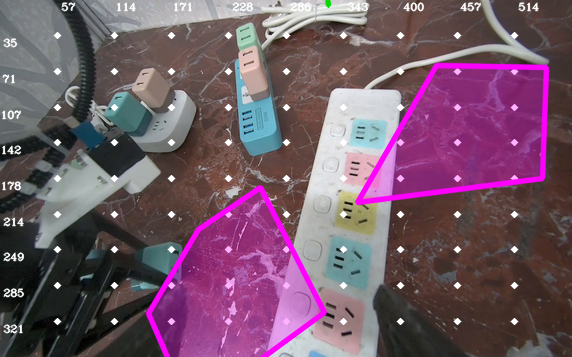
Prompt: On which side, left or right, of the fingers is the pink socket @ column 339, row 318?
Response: Right

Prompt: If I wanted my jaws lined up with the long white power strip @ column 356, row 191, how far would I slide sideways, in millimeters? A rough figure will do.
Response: Right 78 millimetres

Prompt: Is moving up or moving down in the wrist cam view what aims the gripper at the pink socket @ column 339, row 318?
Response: Down

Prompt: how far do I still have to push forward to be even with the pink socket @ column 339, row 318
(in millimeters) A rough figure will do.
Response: 34 millimetres

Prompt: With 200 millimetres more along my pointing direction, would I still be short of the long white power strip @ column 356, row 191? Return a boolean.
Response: False

